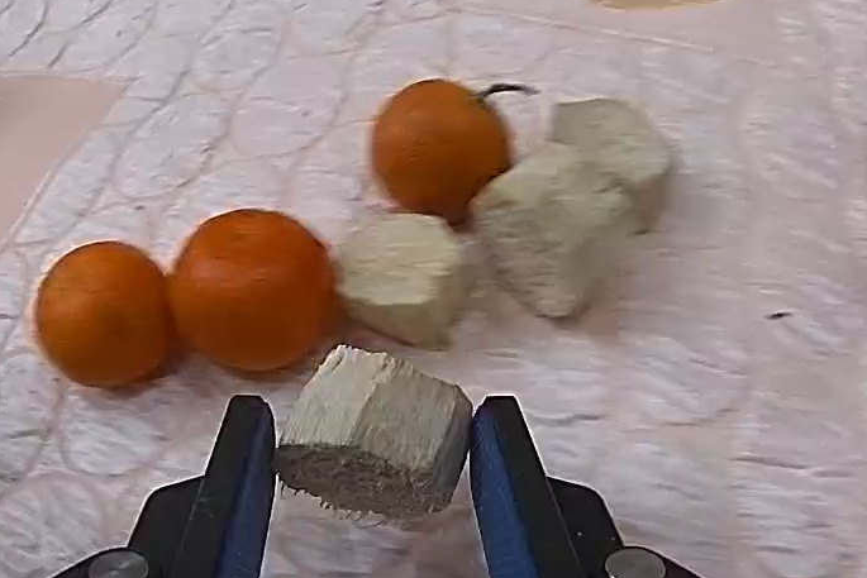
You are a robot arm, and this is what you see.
Is the orange @ (x=249, y=282) less than 20 mm wide? Yes or no?
Answer:
No
Camera stays still; the orange @ (x=249, y=282) moves. Right or left to be horizontally centred?
Answer:
Right
